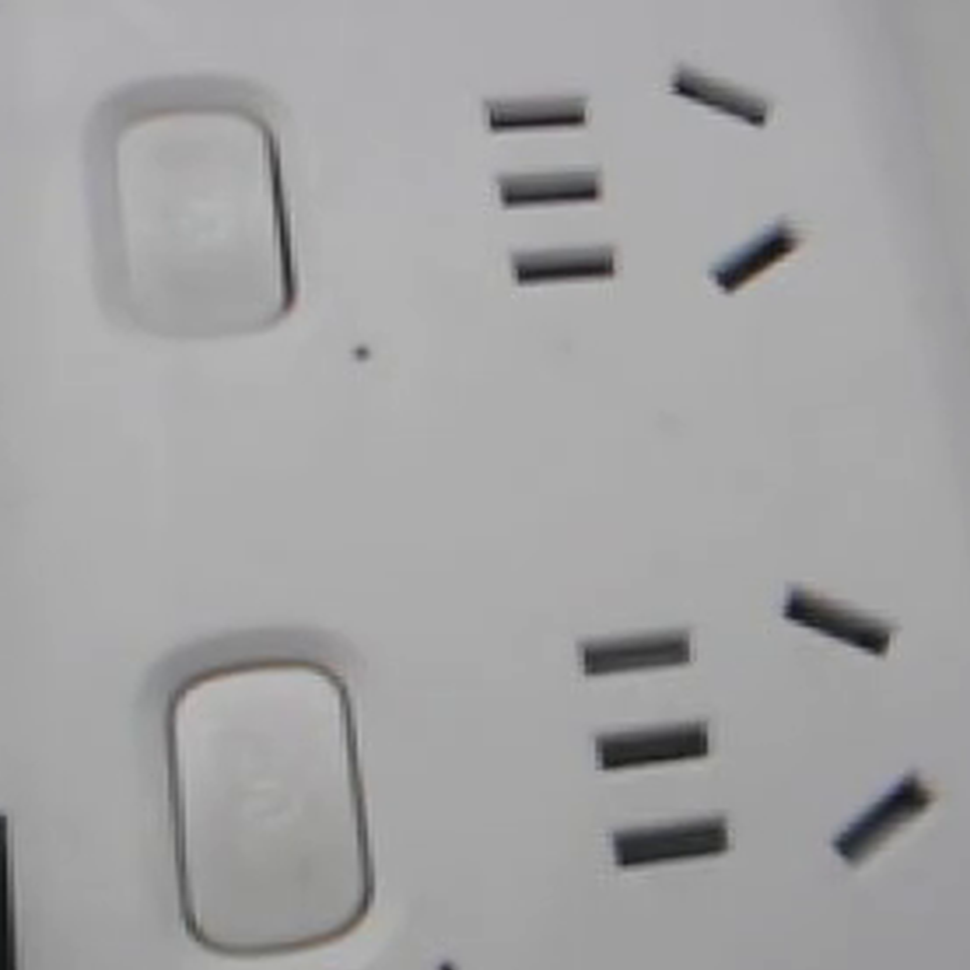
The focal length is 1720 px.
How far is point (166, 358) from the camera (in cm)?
10.5
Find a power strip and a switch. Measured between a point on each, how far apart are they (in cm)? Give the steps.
Power strip: pixel (562, 880), depth: about 9.8 cm
Switch: pixel (260, 737), depth: about 9.9 cm
Offset across the image: about 1.9 cm
Depth offset = 9.9 - 9.8 = 0.1 cm
Distance = sqrt(offset across the image^2 + depth offset^2) = sqrt(1.9^2 + 0.1^2) = 1.9 cm
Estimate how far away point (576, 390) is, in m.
0.108
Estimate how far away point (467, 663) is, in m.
0.101
